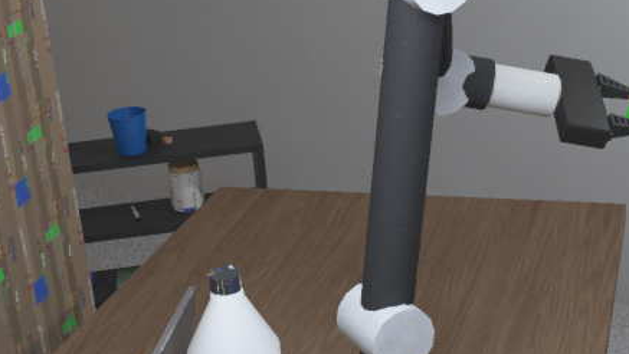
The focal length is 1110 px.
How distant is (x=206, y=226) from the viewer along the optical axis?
1.915 m

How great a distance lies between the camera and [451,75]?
123.7 centimetres

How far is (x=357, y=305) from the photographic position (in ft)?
3.947

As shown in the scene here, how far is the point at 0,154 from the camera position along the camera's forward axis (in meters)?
1.957

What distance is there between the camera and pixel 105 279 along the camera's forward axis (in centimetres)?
266.6

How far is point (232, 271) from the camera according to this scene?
1012mm

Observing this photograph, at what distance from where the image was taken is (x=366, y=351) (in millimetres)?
1184

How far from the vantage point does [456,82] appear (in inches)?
48.93
